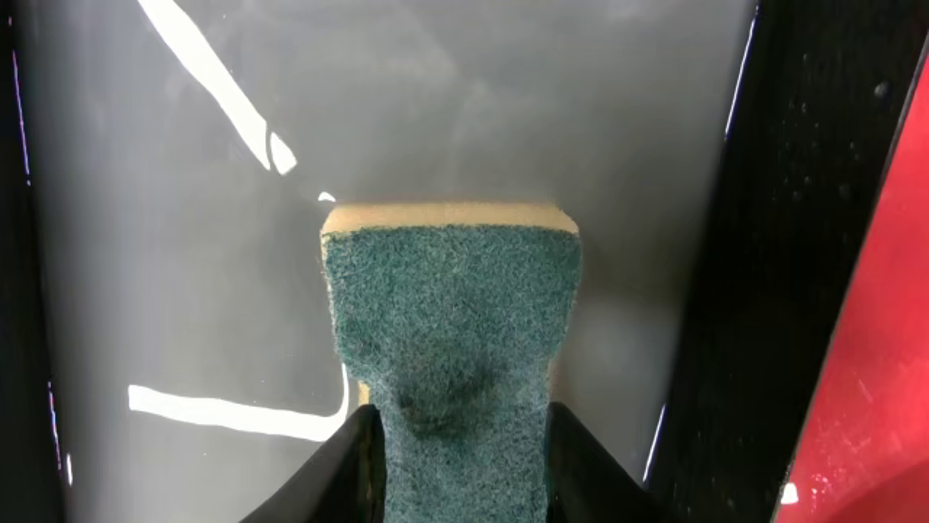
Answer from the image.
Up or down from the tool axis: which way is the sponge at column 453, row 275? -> up
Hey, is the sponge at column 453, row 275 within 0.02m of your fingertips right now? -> no
